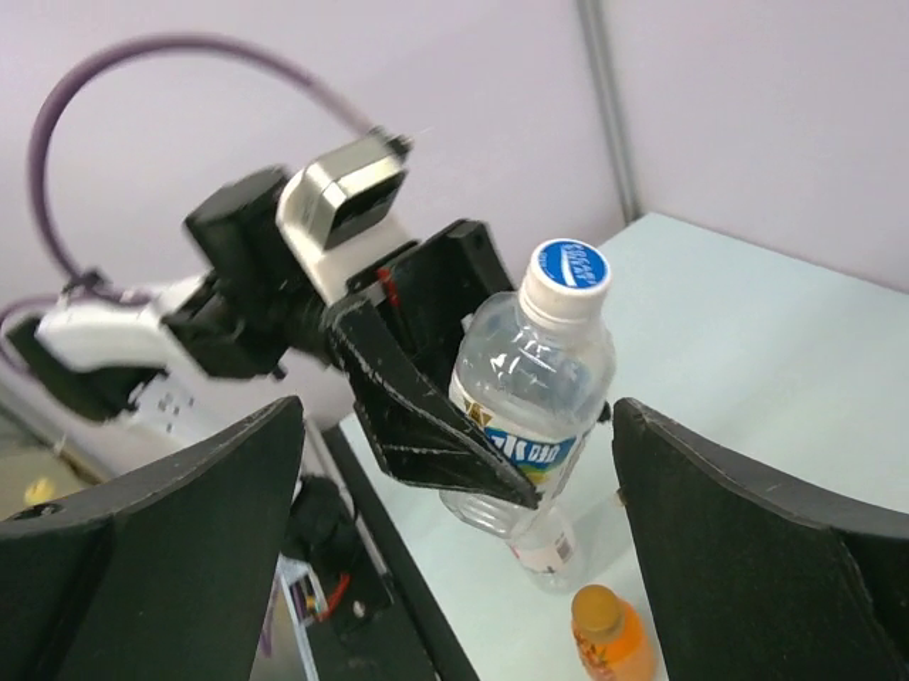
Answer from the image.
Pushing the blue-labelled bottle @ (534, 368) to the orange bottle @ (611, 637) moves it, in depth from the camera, farther
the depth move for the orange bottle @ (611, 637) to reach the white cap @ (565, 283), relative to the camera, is closer
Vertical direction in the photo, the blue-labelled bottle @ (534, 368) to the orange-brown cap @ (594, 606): down.
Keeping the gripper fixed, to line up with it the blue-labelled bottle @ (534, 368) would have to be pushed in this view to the left.
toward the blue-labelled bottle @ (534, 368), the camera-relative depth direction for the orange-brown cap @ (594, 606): closer
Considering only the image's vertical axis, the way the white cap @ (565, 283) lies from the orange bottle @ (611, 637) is up.
